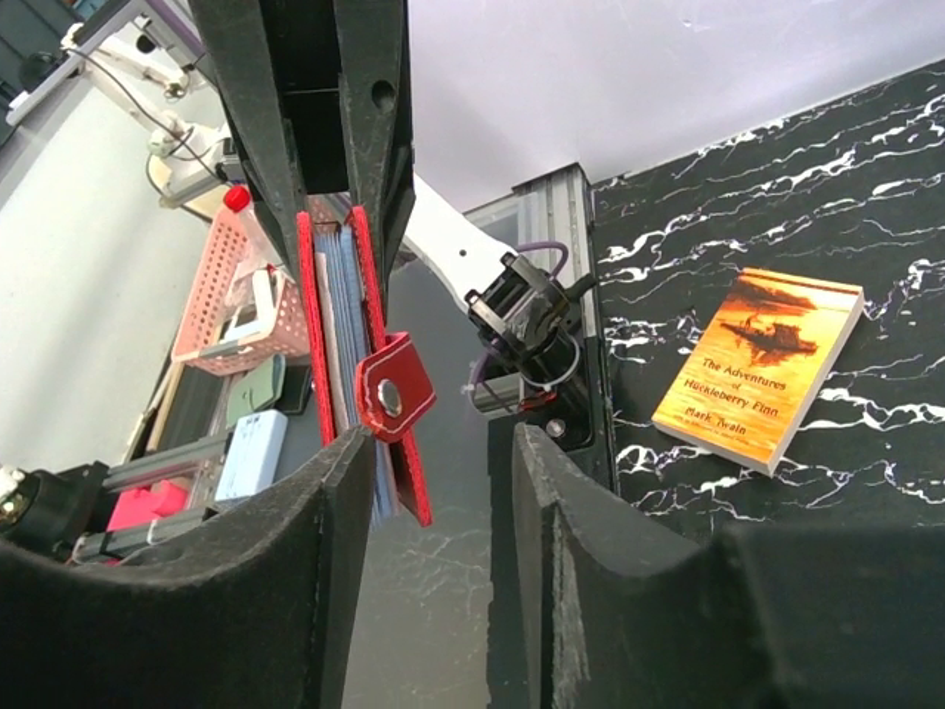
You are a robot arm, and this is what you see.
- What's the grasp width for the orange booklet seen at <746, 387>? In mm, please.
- 108 mm.
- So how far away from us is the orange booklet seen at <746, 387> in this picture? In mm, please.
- 532 mm.
